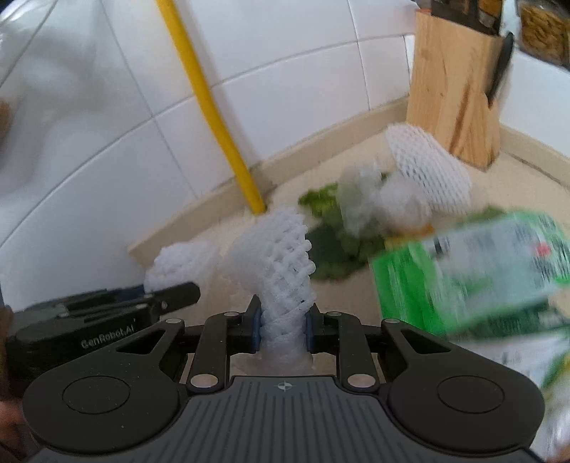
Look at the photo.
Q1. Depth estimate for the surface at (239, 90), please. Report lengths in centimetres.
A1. The surface at (239, 90) sits about 27.9 centimetres away.

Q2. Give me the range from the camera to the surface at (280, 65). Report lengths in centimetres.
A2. About 28.1 centimetres.

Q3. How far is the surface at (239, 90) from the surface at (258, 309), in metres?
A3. Estimated: 0.271 metres.

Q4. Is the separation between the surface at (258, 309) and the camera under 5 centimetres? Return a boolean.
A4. False

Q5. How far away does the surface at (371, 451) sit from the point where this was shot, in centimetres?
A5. Looks like 3.5 centimetres.

